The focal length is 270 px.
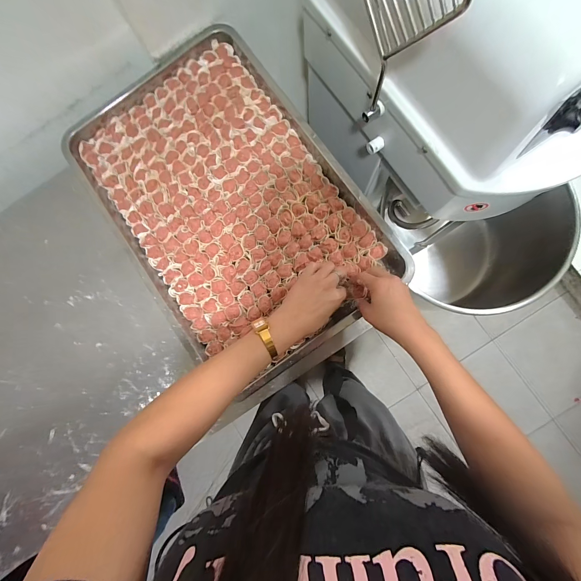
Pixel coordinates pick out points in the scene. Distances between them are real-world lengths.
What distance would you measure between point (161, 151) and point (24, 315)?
16.59 inches

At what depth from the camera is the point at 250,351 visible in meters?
0.317

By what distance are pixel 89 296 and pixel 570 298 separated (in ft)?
5.762

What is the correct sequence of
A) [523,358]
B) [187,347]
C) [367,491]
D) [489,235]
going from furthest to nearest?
1. [523,358]
2. [489,235]
3. [187,347]
4. [367,491]

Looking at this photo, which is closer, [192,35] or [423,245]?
[192,35]

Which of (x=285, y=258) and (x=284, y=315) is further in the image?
(x=285, y=258)

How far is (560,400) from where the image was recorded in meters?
1.143

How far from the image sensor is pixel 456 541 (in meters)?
0.158

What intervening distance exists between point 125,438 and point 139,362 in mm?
285

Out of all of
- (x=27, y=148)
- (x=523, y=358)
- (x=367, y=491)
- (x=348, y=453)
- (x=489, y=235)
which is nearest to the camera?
(x=367, y=491)

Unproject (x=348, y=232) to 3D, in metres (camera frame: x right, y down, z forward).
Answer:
(0.100, -0.098, 0.463)

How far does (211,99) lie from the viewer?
501 millimetres

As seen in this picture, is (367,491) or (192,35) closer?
(367,491)

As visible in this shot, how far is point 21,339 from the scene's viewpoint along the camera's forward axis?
1.720 feet

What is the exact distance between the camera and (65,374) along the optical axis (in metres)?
0.498

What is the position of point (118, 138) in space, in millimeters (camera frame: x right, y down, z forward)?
(-320, -282, 504)

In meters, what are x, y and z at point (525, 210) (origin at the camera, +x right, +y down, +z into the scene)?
(0.674, -0.228, 0.778)

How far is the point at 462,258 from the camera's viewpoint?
3.291ft

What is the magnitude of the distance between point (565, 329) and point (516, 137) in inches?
49.64

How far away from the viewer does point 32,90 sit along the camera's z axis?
481 millimetres

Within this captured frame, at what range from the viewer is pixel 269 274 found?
0.465m

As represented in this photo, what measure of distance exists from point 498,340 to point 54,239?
1597mm

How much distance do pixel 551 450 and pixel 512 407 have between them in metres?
0.198
